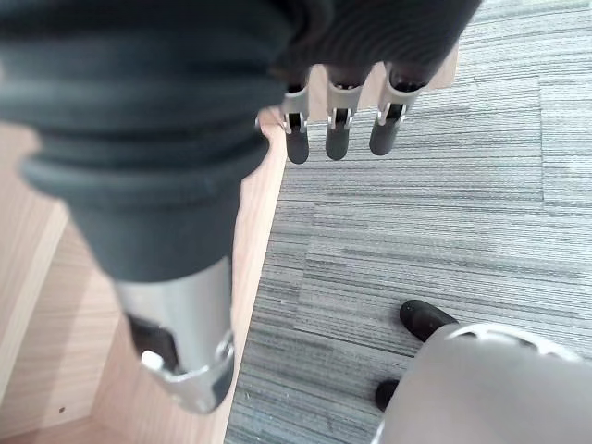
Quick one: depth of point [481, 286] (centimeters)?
52.7 cm
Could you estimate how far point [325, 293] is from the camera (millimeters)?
624 mm
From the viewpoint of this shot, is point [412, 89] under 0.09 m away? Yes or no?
no
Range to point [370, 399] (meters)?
0.538 m
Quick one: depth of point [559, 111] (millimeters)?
563 mm
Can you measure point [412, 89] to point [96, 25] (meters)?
0.124 m
